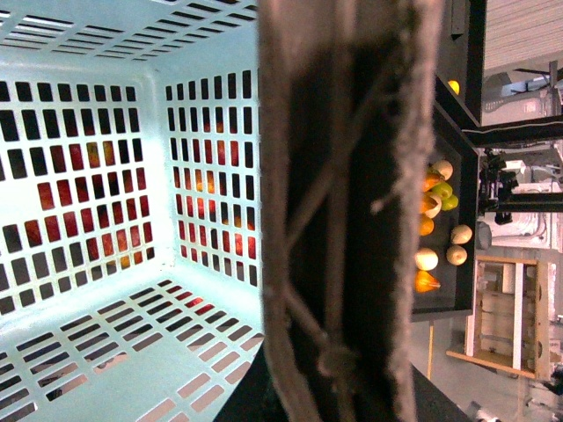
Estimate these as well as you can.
Operator: Measured from the camera, is the point at (38, 171) farther than the point at (175, 161)?
1. No
2. Yes
Robot: 1.
Operator: Report the depth value at the point at (227, 308).
1. 18.0 cm
2. 93.9 cm
3. 31.2 cm
4. 54.1 cm
Robot: 3.
Operator: What's the camera's distance to the point at (37, 394)?
1. 23.3 cm
2. 45.0 cm
Robot: 1.
